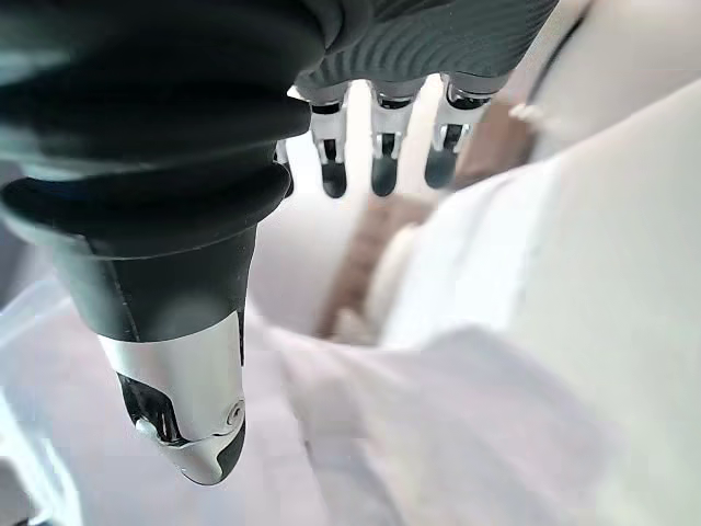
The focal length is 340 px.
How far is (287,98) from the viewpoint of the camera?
0.197 feet

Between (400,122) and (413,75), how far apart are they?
0.06 m

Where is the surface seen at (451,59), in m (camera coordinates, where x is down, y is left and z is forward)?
(-0.060, -0.032, 0.094)

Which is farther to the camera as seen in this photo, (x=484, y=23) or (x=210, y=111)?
(x=484, y=23)

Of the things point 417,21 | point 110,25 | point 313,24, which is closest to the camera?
point 110,25

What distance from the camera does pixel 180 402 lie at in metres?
0.07

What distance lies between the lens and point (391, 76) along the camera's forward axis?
10.2cm

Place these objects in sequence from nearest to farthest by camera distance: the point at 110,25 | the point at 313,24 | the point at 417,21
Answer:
the point at 110,25 < the point at 313,24 < the point at 417,21

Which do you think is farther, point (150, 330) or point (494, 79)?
point (494, 79)

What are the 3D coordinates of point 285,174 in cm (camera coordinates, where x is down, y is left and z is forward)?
(-2.0, 0.9, 6.6)

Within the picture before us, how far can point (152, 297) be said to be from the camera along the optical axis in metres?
0.05

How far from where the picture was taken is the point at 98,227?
4.1 centimetres

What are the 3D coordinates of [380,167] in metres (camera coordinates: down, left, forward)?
(-0.058, -0.024, 0.177)

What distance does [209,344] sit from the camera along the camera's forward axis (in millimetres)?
62

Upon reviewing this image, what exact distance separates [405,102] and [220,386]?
127 millimetres

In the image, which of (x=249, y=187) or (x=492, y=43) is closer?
(x=249, y=187)

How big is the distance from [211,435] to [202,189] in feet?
0.23

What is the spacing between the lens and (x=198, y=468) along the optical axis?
0.318 feet

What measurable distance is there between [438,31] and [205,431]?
0.375ft

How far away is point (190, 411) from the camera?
0.08 m

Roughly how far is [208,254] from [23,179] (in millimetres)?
24

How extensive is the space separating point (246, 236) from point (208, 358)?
0.03 metres

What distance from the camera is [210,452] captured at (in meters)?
0.09
